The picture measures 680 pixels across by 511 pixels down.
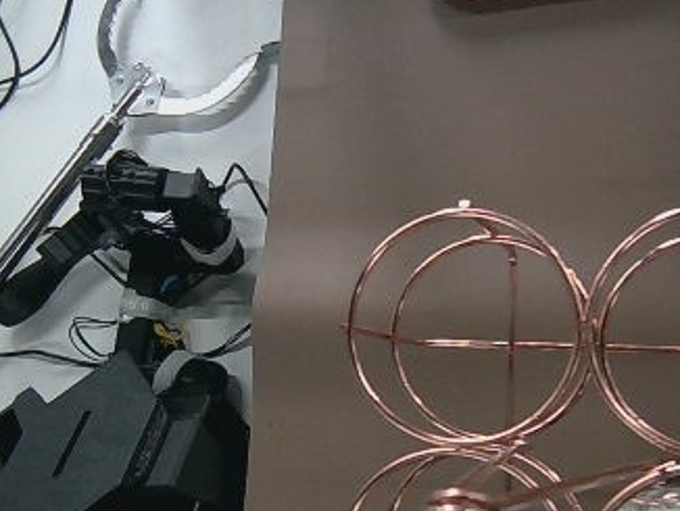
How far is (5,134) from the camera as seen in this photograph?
34.07 inches

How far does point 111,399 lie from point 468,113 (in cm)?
29.8

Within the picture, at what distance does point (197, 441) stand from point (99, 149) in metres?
0.30

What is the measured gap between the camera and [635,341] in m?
0.55

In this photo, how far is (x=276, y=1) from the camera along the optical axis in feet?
2.61

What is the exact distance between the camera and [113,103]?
2.662 feet

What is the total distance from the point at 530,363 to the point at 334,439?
0.13 metres

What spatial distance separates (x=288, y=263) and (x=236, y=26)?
0.860 ft

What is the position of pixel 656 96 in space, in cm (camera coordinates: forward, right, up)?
(57.1, 18.3, 9.1)

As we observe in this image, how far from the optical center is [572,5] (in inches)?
23.62

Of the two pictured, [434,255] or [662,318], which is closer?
[662,318]

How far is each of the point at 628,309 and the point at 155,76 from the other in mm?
444

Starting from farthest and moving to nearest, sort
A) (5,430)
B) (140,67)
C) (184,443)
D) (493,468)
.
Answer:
(140,67) > (5,430) > (184,443) > (493,468)

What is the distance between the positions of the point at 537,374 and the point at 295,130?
226 mm

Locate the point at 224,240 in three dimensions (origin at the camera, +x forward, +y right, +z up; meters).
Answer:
(0.715, -0.085, 0.010)

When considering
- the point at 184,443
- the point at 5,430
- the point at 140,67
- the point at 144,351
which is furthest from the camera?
the point at 140,67

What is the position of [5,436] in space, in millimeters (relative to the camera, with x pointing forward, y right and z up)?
(673, -234, -127)

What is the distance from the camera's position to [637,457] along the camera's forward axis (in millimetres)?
532

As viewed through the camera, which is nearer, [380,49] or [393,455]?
[393,455]

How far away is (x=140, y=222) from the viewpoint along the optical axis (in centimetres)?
70.8

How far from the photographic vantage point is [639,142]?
1.864 feet

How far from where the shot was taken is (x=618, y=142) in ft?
1.88
